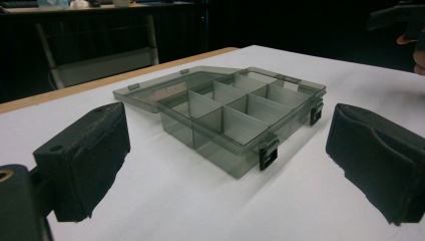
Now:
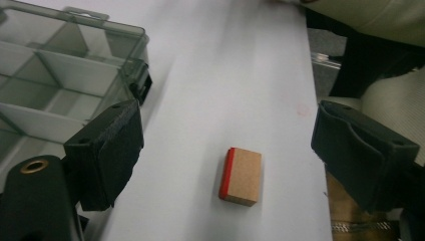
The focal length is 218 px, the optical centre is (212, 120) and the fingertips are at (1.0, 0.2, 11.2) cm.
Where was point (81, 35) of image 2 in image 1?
[283, 86]
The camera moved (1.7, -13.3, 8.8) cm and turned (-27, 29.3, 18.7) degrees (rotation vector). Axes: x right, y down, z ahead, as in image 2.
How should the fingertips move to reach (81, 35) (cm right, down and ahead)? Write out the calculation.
Match in image 1: (283, 86)
Lens distortion: small
With the camera's turn undone = (283, 86) rotated by (27, -29.3, -18.7) degrees = (133, -43)
Disparity in y = -43 - 35 = -78 px
Pixels from centre = -43 - 120 = -163 px
Depth = (focal length * move down - pixels from centre * move ahead) / disparity = (218 * (-13.3) - (-163) * 8.8) / (-78) = (-2899.4 - (-1434.4)) / (-78) = -1465 / (-78) = 18.8 cm
Right of the camera = (x - centre x) * depth / focal length = (81 - 212) * 18.8 / 218 = -11.3 cm
Down from the camera = (y - centre y) * depth / focal length = (35 - 120) * 18.8 / 218 = -7.3 cm
Offset = (right, down, depth) - fingertips = (-11.3, -7.3, 18.8) - (1.0, 0.2, 11.2) = (-12.3, -7.5, 7.6) cm
Between the fingers? no
